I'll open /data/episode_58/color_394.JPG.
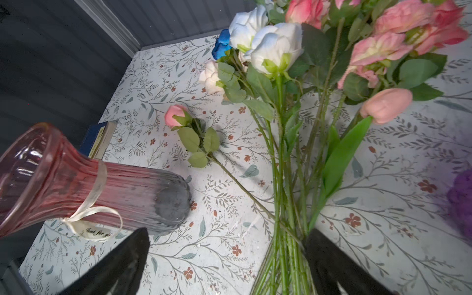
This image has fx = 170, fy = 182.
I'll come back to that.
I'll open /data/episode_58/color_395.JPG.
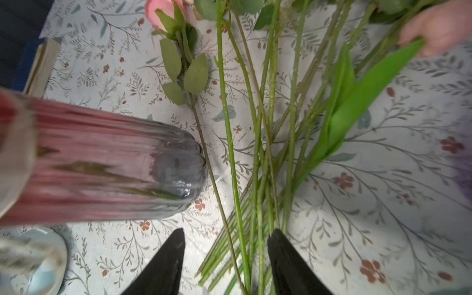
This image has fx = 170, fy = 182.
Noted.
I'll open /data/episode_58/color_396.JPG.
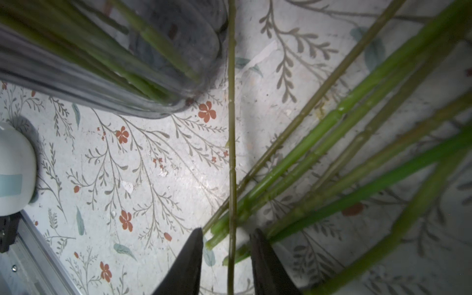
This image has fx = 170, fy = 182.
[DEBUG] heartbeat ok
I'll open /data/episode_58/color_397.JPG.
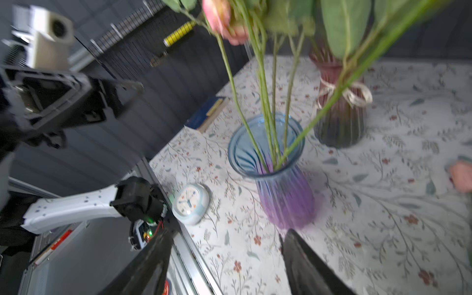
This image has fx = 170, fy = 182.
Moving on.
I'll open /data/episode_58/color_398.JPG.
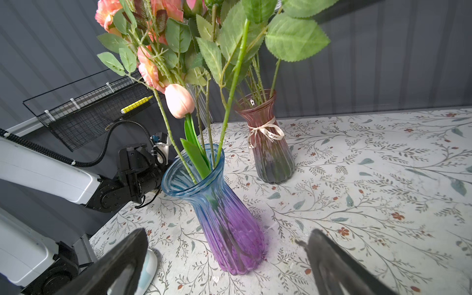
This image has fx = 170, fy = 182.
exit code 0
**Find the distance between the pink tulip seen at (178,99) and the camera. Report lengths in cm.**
21.2 cm

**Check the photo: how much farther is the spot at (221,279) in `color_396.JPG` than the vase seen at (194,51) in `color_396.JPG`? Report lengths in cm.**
3.7 cm

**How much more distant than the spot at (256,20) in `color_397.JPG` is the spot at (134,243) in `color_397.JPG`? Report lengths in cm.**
30.3 cm

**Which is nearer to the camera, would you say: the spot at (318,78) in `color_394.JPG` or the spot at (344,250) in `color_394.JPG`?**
The spot at (344,250) in `color_394.JPG`

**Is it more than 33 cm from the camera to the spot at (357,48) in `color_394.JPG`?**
No

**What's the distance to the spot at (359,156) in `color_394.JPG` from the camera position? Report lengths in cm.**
23.4 cm

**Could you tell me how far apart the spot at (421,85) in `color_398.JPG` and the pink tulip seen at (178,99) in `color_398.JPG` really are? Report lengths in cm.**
63.6 cm

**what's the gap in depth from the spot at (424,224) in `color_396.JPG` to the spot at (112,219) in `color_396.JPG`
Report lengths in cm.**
8.2 cm

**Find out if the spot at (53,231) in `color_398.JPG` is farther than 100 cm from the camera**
No

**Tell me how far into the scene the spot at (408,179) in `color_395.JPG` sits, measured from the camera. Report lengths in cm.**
15.2 cm

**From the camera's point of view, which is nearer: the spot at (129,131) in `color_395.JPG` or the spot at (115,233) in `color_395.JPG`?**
The spot at (129,131) in `color_395.JPG`

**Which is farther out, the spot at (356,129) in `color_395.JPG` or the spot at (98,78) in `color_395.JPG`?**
The spot at (98,78) in `color_395.JPG`

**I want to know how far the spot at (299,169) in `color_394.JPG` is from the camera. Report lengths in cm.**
22.8 cm

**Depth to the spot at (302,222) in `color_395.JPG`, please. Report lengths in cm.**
17.2 cm

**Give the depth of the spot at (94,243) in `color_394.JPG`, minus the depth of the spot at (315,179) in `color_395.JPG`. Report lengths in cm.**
18.8 cm

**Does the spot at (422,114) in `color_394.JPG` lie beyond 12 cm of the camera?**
Yes

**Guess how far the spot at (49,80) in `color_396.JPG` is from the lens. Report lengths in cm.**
6.1 cm

